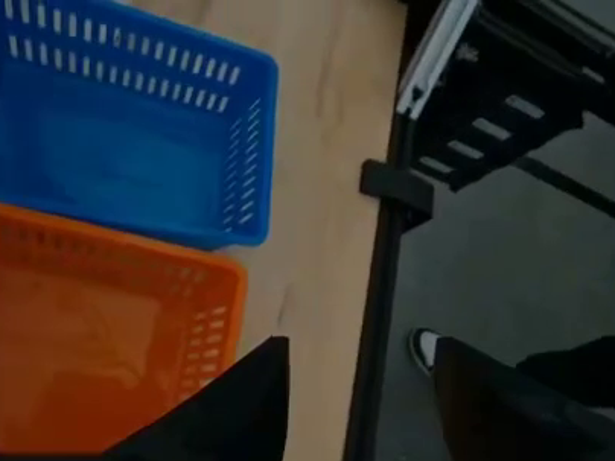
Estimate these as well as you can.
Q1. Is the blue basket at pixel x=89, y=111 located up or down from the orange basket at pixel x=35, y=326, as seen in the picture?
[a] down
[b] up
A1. [b] up

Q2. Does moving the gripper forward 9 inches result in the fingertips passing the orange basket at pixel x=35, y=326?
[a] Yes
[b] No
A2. [a] Yes

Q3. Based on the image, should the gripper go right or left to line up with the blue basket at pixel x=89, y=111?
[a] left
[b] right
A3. [a] left

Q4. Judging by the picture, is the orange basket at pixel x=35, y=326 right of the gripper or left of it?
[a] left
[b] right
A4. [a] left

